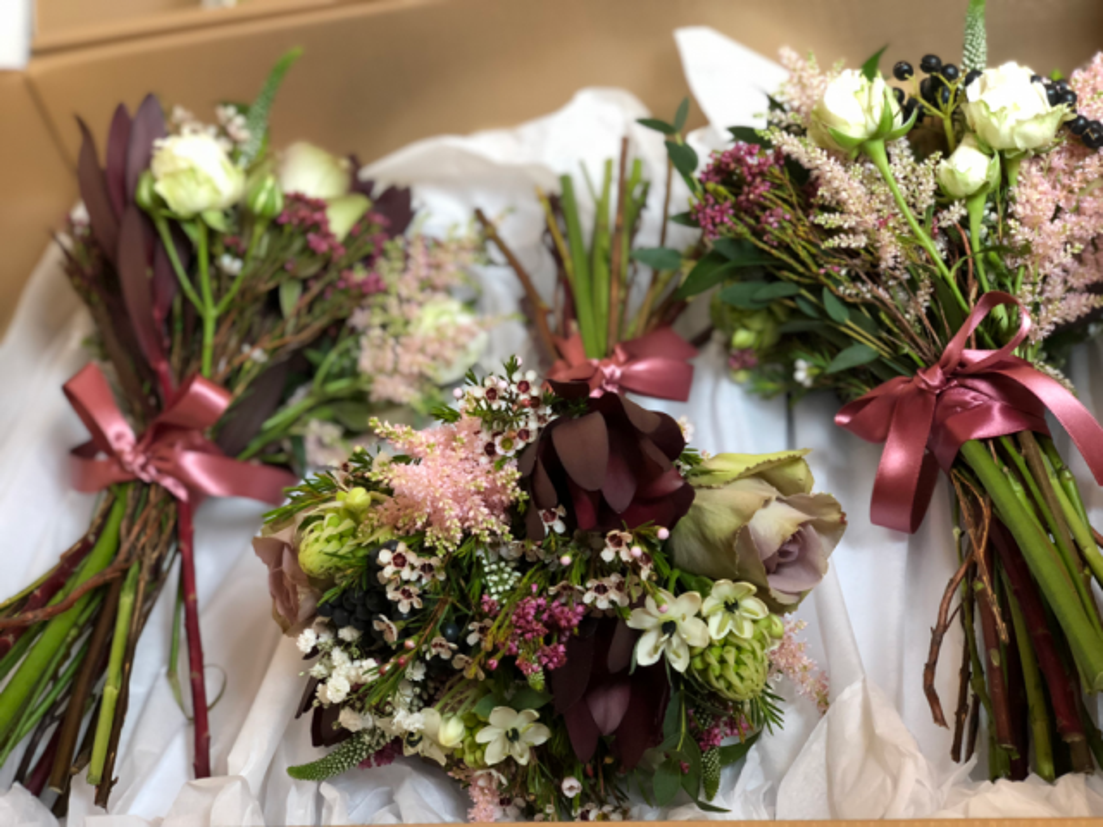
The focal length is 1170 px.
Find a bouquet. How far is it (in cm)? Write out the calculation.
Position in the image: (548, 602)
Edge pixels: (274, 602), (817, 581)
Size in the image = sqrt((817 - 274)**2 + (602 - 581)**2) = 543 px
True size ~ 19.9 cm
Distance = focal length * true size / size in the image = 1170 * 19.9 / 543 = 42.9 cm
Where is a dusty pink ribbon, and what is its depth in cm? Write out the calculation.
Position in the image: (164, 445)
Edge pixels: (69, 402), (292, 485)
Size in the image = sqrt((292 - 69)**2 + (485 - 402)**2) = 238 px
True size ~ 11.6 cm
Distance = focal length * true size / size in the image = 1170 * 11.6 / 238 = 57.0 cm
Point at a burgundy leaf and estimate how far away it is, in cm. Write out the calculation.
Position in the image: (140, 283)
Edge pixels: (130, 205), (154, 369)
Size in the image = sqrt((154 - 130)**2 + (369 - 205)**2) = 166 px
True size ~ 8.2 cm
Distance = focal length * true size / size in the image = 1170 * 8.2 / 166 = 57.8 cm
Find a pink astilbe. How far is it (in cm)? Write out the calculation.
Position in the image: (411, 321)
Edge pixels: (392, 402), (438, 240)
Size in the image = sqrt((438 - 392)**2 + (402 - 240)**2) = 168 px
True size ~ 8.9 cm
Distance = focal length * true size / size in the image = 1170 * 8.9 / 168 = 62.0 cm
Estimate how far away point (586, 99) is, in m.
0.682
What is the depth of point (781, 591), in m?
0.435
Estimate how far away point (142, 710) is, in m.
0.532
